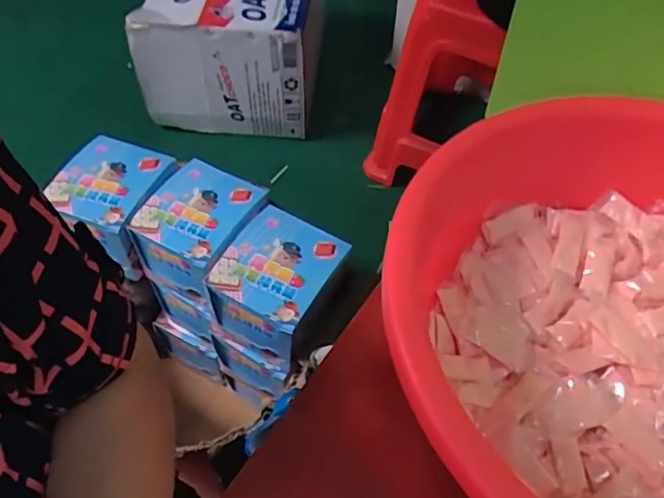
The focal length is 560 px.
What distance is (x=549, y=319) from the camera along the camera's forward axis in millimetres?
382

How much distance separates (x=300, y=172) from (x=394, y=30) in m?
0.417

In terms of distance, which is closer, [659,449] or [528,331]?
[659,449]

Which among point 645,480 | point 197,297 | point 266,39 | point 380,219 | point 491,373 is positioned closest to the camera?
point 645,480

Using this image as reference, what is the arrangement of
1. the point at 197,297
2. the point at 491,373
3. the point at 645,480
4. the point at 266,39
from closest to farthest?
the point at 645,480
the point at 491,373
the point at 197,297
the point at 266,39

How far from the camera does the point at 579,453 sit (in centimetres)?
33.6

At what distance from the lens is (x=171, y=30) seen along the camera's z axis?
129.6cm

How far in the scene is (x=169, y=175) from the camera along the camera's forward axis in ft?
2.816

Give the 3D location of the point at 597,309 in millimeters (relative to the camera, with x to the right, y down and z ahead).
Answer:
(181, 41, 381)

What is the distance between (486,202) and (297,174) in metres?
1.015

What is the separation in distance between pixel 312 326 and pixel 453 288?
1.281 ft

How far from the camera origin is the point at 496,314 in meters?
0.389

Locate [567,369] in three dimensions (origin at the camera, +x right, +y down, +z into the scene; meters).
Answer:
(0.154, 0.079, 0.365)

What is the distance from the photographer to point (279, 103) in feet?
4.404

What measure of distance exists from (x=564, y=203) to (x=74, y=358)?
35.0 cm

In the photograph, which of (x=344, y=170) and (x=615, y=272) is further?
(x=344, y=170)

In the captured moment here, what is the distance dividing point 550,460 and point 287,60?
1086mm

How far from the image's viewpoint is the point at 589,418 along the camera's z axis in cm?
34.3

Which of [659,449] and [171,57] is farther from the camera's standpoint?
[171,57]

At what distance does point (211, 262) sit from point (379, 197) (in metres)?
0.623

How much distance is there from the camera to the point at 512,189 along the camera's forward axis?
1.356 ft

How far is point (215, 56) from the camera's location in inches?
51.86

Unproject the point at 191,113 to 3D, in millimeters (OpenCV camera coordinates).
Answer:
(-360, -348, 1427)
